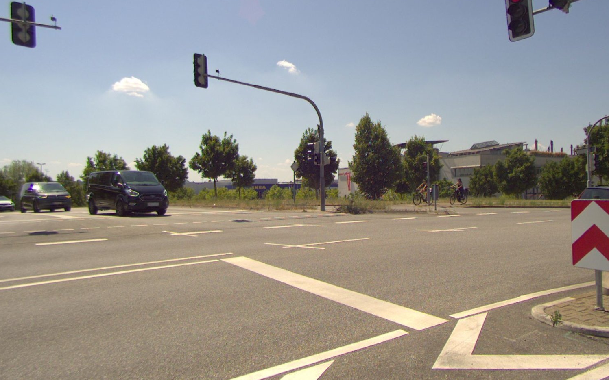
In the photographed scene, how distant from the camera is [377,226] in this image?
1259cm

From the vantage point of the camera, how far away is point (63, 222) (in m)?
12.7

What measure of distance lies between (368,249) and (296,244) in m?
1.64

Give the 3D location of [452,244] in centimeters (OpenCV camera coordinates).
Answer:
(345, 121, 926)

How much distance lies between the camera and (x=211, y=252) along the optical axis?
7.76 meters

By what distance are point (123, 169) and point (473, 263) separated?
212 feet

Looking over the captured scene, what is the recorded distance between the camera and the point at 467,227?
12655mm

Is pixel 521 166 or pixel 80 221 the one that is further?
pixel 521 166

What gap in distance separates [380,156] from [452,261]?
102 ft

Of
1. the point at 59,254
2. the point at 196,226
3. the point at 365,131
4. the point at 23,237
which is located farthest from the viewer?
the point at 365,131

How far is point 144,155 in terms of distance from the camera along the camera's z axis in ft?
188

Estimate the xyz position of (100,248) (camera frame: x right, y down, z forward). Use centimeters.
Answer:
(-395, 109, 788)

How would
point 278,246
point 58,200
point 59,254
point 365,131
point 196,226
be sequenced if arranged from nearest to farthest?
point 59,254 → point 278,246 → point 196,226 → point 58,200 → point 365,131

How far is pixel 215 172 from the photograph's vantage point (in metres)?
48.3

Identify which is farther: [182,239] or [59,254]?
[182,239]

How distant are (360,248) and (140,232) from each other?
5664mm

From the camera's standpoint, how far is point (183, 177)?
59.4 m

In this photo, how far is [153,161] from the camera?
57020mm

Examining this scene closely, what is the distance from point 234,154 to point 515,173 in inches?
1275

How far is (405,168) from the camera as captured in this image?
46.0m

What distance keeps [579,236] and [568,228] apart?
0.14 m

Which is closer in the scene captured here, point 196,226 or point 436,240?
point 436,240

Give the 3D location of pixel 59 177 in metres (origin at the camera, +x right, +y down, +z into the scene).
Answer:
(-48.06, -2.31, 79.64)
